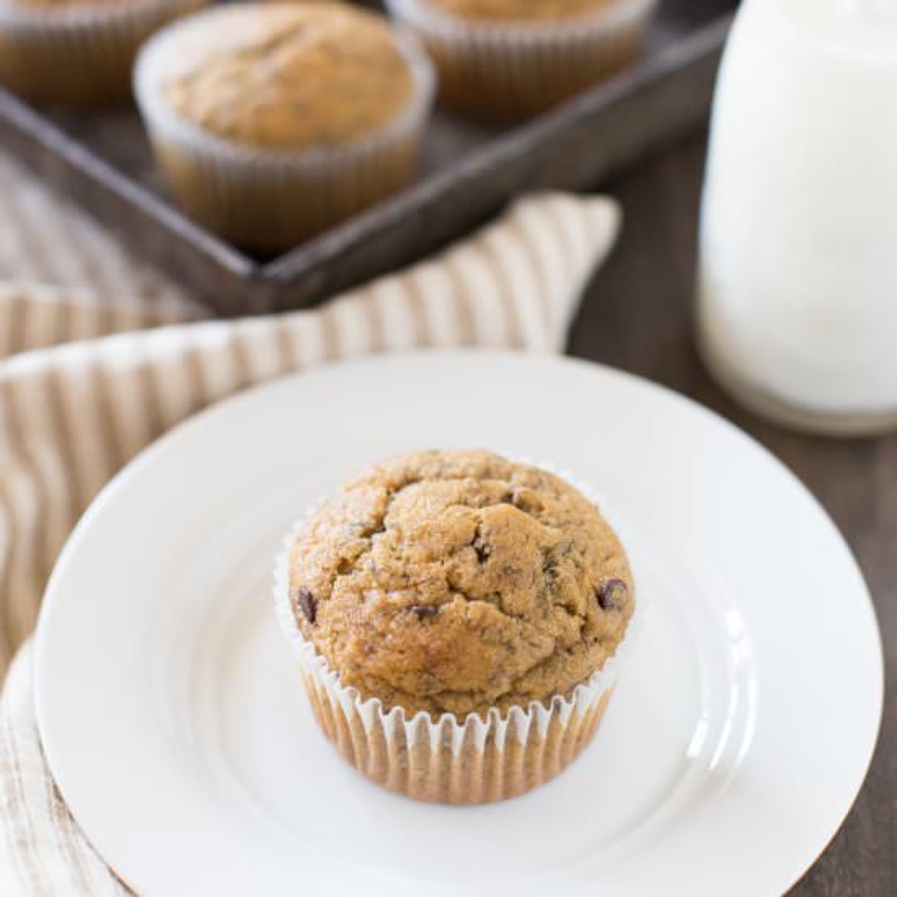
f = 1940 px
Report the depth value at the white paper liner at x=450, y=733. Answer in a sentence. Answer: Seen from the camera, the white paper liner at x=450, y=733 lies at a depth of 14.6 inches.
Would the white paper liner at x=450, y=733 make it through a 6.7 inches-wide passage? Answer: Yes
